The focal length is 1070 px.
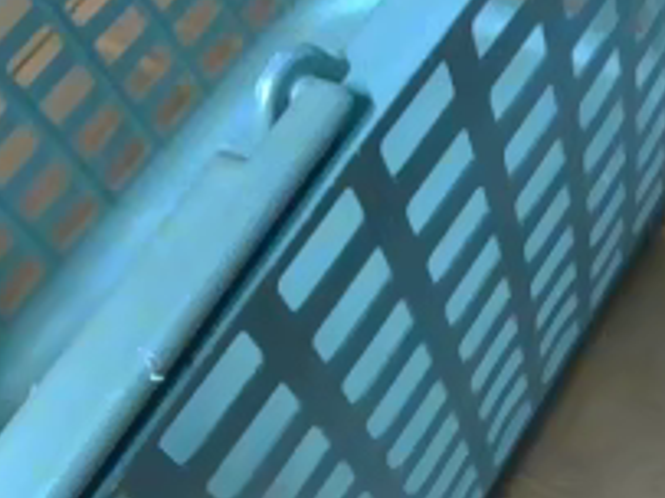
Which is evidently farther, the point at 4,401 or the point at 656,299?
the point at 4,401

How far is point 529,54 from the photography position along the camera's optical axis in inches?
10.13

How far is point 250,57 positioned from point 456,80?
1.093 ft

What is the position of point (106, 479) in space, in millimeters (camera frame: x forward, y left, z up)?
(158, 31, -33)

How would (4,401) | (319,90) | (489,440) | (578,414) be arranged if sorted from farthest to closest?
(4,401) → (578,414) → (489,440) → (319,90)

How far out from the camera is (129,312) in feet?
0.531

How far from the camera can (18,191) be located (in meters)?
0.483

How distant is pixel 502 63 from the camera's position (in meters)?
0.246

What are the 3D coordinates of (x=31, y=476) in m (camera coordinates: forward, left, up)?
(0.153, 0.040, -0.031)

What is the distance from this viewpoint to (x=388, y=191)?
226 millimetres

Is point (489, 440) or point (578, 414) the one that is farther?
point (578, 414)

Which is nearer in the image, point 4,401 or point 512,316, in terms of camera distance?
point 512,316

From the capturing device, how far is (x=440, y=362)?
0.929ft

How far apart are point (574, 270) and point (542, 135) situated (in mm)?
89

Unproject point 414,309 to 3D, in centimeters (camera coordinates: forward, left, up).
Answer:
(25.9, -2.1, -1.5)

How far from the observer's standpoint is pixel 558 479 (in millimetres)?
413

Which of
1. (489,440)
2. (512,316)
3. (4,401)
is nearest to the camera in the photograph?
(512,316)

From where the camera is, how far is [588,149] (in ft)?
1.028

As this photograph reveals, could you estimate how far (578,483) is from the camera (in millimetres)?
409

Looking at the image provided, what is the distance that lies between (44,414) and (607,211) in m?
0.244

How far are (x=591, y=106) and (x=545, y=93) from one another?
0.121ft

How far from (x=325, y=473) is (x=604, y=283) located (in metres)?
0.181
